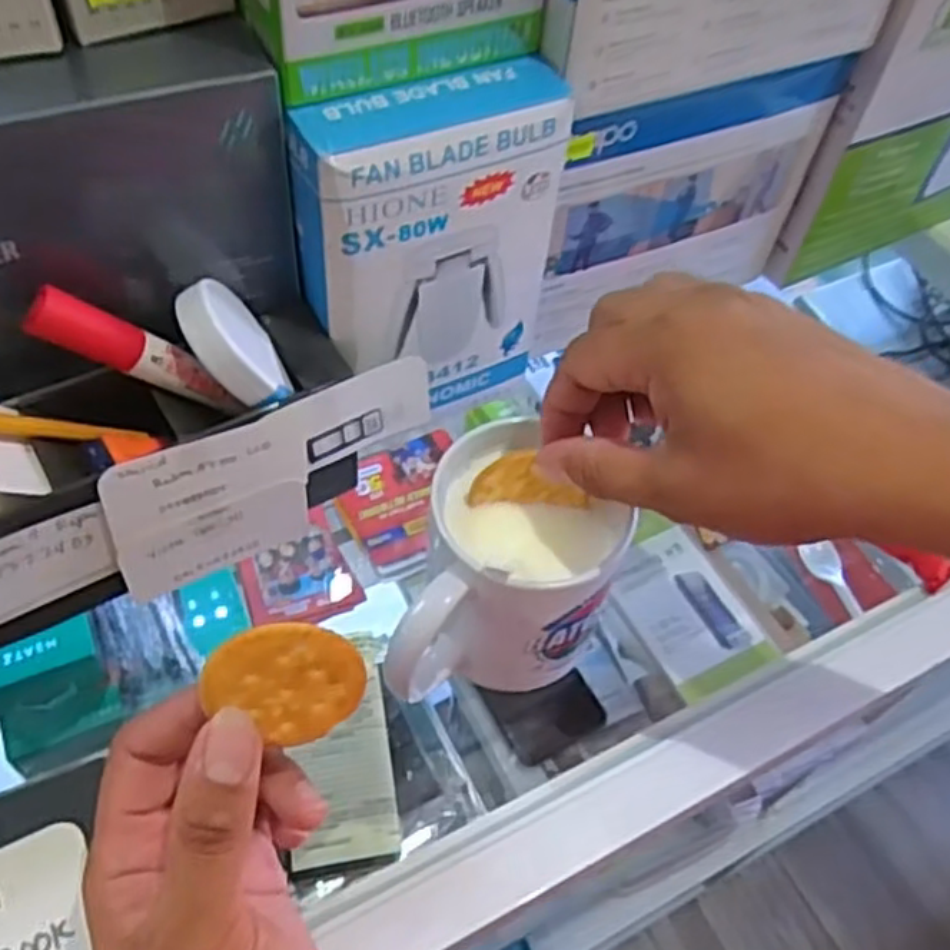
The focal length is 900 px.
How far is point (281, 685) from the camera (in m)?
0.276
